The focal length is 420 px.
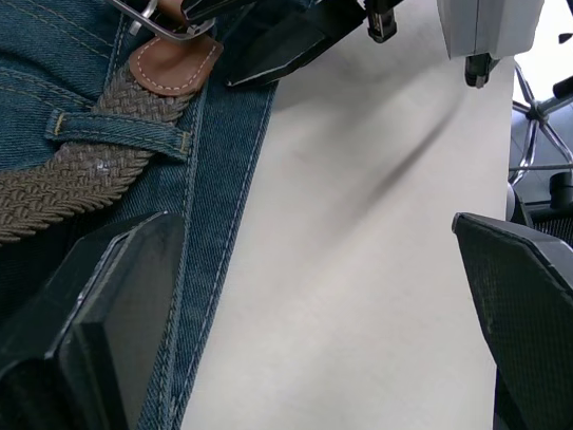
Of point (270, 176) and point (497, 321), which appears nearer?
point (497, 321)

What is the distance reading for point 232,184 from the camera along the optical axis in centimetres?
17.1

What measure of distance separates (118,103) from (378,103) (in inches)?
5.74

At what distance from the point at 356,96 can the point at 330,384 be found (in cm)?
15.0

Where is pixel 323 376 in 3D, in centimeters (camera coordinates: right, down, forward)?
(1.6, 6.9, 18.0)

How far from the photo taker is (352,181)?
0.706 ft

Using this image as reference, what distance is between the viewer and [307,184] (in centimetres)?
20.4

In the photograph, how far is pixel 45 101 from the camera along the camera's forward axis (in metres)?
0.14

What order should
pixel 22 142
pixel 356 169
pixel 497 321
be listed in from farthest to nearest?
pixel 356 169, pixel 22 142, pixel 497 321

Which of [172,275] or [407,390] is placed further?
[407,390]

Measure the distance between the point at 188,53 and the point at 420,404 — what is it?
18.4 cm

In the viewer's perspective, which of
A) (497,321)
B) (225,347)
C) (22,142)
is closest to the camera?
(497,321)

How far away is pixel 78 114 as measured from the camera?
14.2 centimetres

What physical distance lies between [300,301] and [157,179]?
81mm

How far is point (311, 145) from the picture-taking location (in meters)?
0.21

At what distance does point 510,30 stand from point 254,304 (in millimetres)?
142

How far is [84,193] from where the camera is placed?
0.13 m

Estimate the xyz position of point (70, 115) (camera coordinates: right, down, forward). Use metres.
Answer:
(-0.073, -0.034, 0.141)

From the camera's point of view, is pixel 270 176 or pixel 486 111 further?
pixel 486 111

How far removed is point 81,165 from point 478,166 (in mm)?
219

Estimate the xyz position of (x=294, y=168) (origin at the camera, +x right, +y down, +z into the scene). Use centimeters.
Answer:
(0.4, -2.3, 20.4)

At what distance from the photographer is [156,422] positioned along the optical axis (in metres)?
0.13

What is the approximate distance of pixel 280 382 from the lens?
0.17 metres
